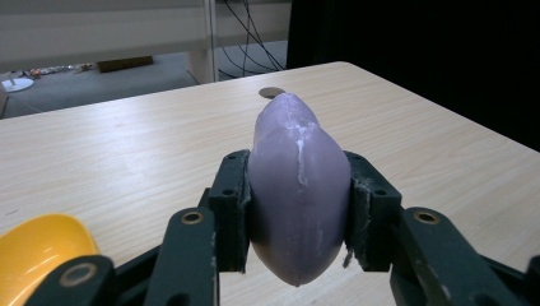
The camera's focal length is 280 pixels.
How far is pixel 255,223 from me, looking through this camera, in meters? around 0.083 m
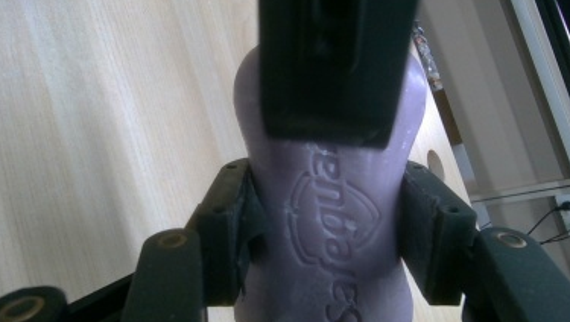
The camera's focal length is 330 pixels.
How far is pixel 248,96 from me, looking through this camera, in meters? around 0.075 m
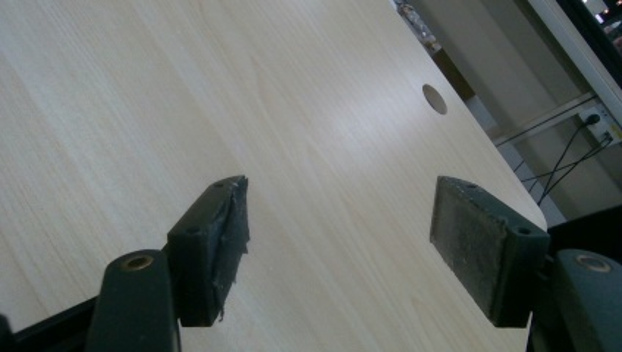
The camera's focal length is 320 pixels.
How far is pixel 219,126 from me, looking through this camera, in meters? around 0.215 m
